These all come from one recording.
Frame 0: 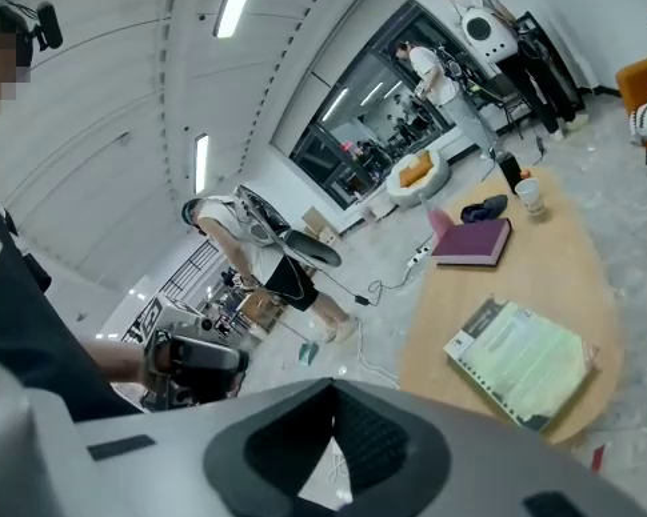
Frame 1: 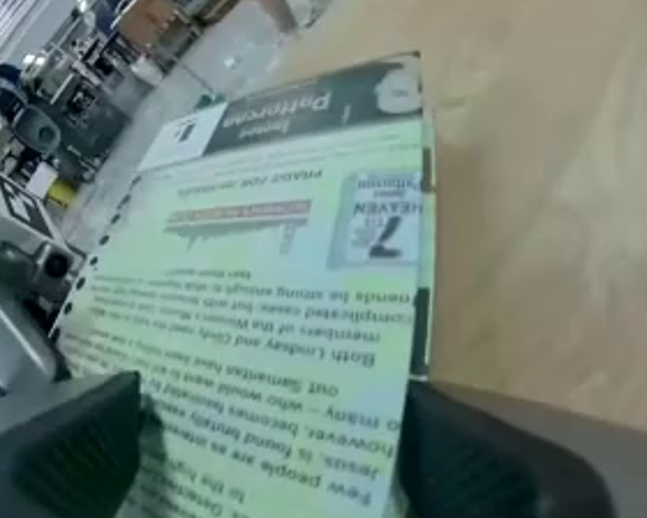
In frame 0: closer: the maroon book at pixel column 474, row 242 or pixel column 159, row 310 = pixel column 159, row 310
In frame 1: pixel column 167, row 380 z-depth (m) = 0.1
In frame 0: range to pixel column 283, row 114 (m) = 3.3
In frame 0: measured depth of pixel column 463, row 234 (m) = 0.6
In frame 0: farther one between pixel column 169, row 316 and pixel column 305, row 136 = pixel column 305, row 136
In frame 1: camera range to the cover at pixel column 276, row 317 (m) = 0.1
